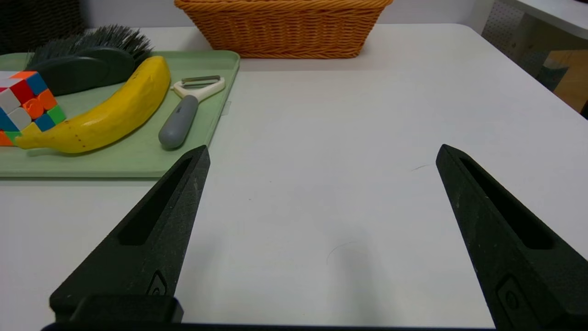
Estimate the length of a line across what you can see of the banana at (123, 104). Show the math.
Actual size ≈ 15.4 cm
Endpoints: (51, 148), (170, 76)
Size in pixels = √((170 − 51)² + (148 − 76)²) = 139 px
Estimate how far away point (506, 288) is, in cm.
7.5
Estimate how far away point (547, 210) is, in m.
0.229
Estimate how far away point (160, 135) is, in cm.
27.4
